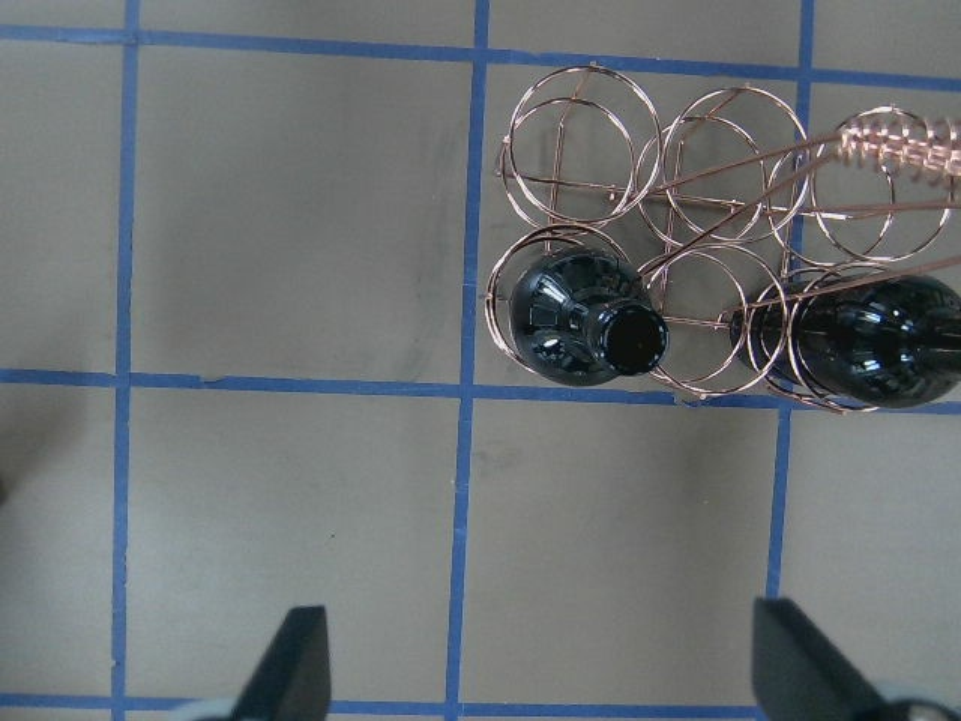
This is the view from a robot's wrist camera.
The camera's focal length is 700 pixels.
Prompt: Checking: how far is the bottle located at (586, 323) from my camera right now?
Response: From the lens, the bottle located at (586, 323) is about 10.9 inches away.

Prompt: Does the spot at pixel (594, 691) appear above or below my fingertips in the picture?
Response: The spot at pixel (594, 691) appears below the fingertips in the picture.

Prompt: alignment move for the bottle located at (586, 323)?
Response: To point right at the bottle located at (586, 323), I need to shift 1.1 inches right and 2.4 inches up.

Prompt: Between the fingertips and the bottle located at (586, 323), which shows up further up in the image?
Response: In the image, the bottle located at (586, 323) appears further up.

